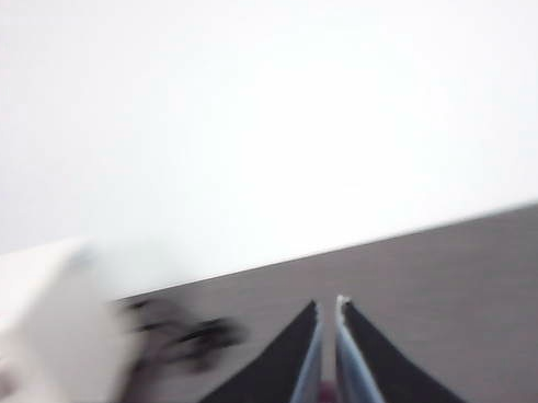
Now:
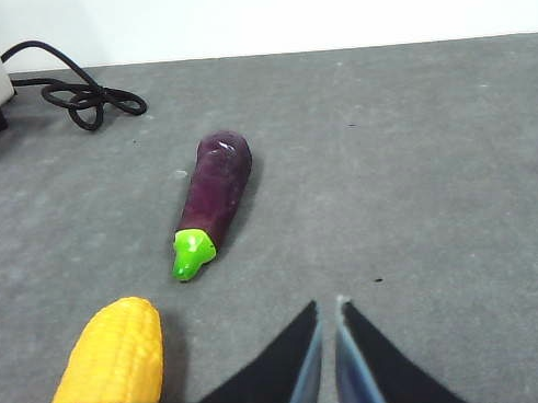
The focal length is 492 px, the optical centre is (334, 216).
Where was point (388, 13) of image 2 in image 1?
[420, 205]
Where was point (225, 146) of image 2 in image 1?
hidden
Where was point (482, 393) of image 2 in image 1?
out of view
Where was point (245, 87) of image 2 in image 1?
[315, 295]
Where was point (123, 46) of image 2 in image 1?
[210, 264]
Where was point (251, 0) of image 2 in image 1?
[308, 215]
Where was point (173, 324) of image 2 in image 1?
out of view
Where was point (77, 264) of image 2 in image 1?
out of view
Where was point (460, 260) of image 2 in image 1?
out of view
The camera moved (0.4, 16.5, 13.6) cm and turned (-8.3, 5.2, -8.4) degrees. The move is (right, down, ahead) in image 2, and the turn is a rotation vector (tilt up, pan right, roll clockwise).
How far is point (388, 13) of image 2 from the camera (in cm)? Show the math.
In image 1: (420, 205)
Lens distortion: small
Corrected for the turn = (420, 205) rotated by (8.3, -5.2, 8.4) degrees = (381, 143)
Parallax in y = 143 − 13 = 130 px
Pixels from centre = 143 − 216 = -73 px
Depth = (focal length × move down − pixels from centre × move ahead) ÷ parallax = (492 × 16.5 − (-73) × 13.6) ÷ 130 = (8118 − (-992.8)) ÷ 130 = 9110.8 ÷ 130 = 70.1 cm
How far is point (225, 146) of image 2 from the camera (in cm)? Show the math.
In image 1: hidden, so can't triangulate
Estimated depth ≈ 39.1 cm
